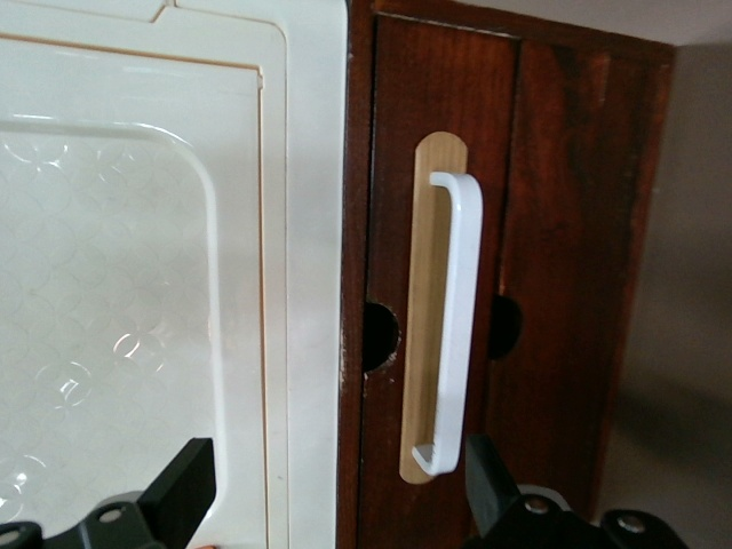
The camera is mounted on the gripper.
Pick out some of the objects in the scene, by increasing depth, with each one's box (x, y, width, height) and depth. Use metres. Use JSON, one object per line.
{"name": "white plastic drawer unit", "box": [0, 0, 345, 549], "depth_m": 0.194}
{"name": "dark wooden cabinet", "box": [339, 0, 334, 549], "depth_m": 0.248}

